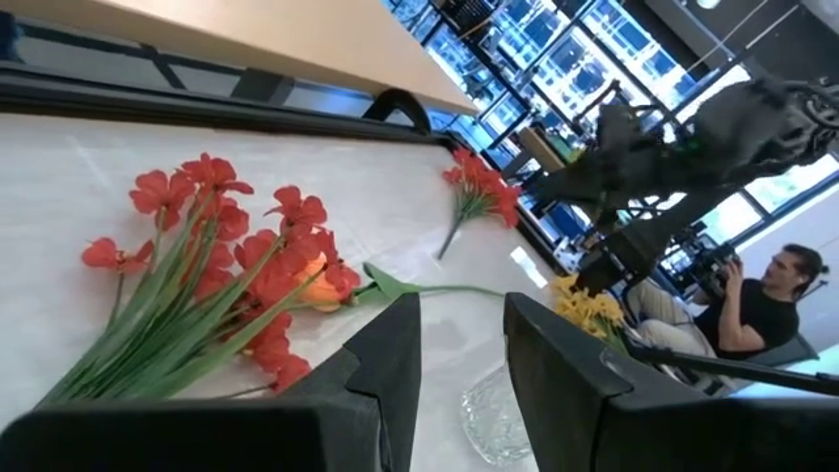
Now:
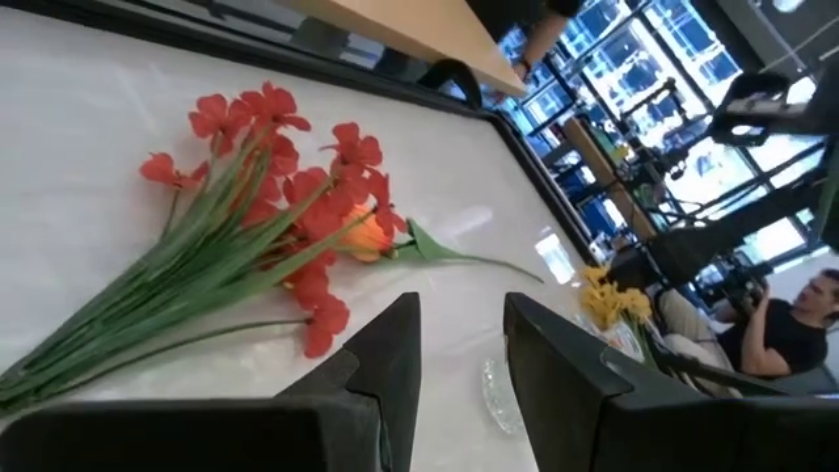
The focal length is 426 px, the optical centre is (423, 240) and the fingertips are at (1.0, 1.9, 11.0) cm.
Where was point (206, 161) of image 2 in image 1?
[150, 240]
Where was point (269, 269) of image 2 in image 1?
[227, 340]
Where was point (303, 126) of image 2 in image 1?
[246, 190]
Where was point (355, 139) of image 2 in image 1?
[298, 201]
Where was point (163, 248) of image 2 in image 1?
[110, 338]
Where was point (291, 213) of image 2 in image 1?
[243, 280]
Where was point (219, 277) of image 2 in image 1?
[173, 358]
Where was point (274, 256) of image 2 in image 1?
[229, 327]
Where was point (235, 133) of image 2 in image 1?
[180, 204]
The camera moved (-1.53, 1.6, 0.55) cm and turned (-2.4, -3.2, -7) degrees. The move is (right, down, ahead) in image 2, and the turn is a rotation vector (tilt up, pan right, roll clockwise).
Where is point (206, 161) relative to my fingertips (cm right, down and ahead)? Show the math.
Match in image 1: (150, 240)
Lens distortion: small
Corrected for the turn = (150, 240) rotated by (2.4, 3.2, 7) degrees = (185, 192)
Disparity in y = 192 - 161 = 31 px
Pixels from centre = 192 - 240 = -48 px
Depth = (focal length * move down - pixels from centre * move ahead) / disparity = (426 * 1.6 - (-48) * 0.55) / 31 = (681.6 - (-26.4)) / 31 = 708 / 31 = 22.8 cm
Right of the camera = (x - centre x) * depth / focal length = (206 - 423) * 22.8 / 426 = -11.6 cm
Down from the camera = (y - centre y) * depth / focal length = (161 - 240) * 22.8 / 426 = -4.2 cm
Offset = (right, down, depth) - fingertips = (-11.6, -4.2, 22.8) - (1.0, 1.9, 11.0) = (-12.6, -6.1, 11.8) cm
Would closing now pinch that exact spot? no
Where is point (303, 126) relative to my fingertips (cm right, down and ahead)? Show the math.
Match in image 1: (246, 190)
Lens distortion: small
Corrected for the turn = (246, 190) rotated by (2.4, 3.2, 7) degrees = (280, 154)
Disparity in y = 154 - 126 = 28 px
Pixels from centre = 154 - 240 = -86 px
Depth = (focal length * move down - pixels from centre * move ahead) / disparity = (426 * 1.6 - (-86) * 0.55) / 28 = (681.6 - (-47.3)) / 28 = 728.9 / 28 = 26.0 cm
Right of the camera = (x - centre x) * depth / focal length = (303 - 423) * 26.0 / 426 = -7.3 cm
Down from the camera = (y - centre y) * depth / focal length = (126 - 240) * 26.0 / 426 = -7.0 cm
Offset = (right, down, depth) - fingertips = (-7.3, -7.0, 26.0) - (1.0, 1.9, 11.0) = (-8.3, -8.9, 15.0) cm
Would closing now pinch that exact spot? no
